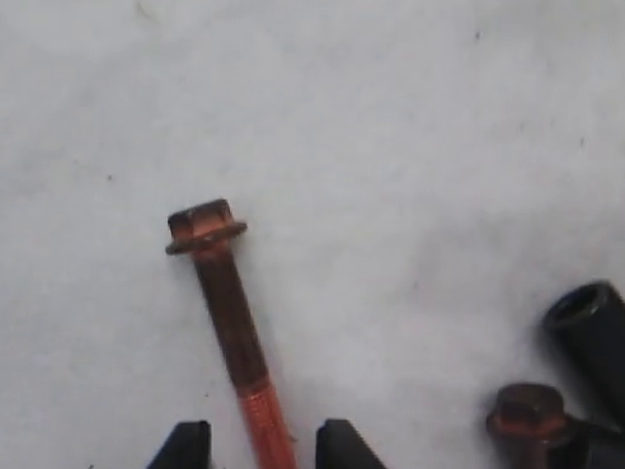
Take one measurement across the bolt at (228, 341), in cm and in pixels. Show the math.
Physical size: about 6.8 cm
Edges: (198, 204), (252, 448)
Size in pixels = sqrt((252 - 198)^2 + (448 - 204)^2) = 250 px
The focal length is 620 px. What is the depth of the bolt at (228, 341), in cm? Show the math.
Distance = focal length * physical size / size in pixels = 620 * 6.8 / 250 = 16.9 cm
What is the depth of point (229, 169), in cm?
16.8
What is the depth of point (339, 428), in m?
0.11
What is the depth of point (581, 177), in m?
0.17
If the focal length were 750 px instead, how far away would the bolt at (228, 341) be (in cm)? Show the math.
Distance = focal length * physical size / size in pixels = 750 * 6.8 / 250 = 20.4 cm
